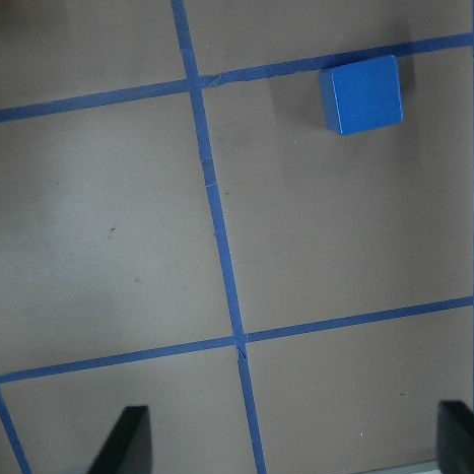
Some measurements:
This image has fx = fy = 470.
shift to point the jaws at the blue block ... right: 7 cm, up: 15 cm
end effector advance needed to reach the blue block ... 21 cm
